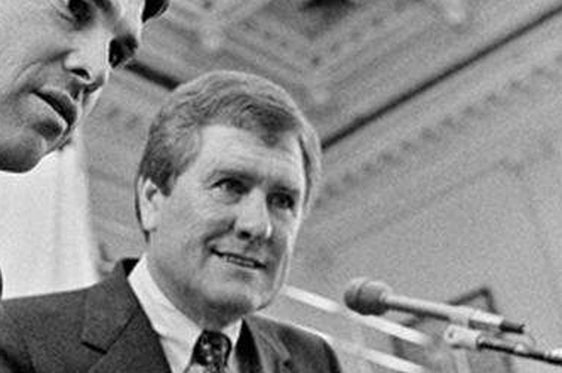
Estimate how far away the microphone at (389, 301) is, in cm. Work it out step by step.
Edge pixels: (342, 299), (522, 323)
True size parallel to the image plane: about 25.8 cm
Size in the image = sqrt((522 - 342)^2 + (323 - 299)^2) = 182 px
Focal length: about 1310 px
Depth = focal length * true size / size in the image = 1310 * 25.8 / 182 = 185.7 cm
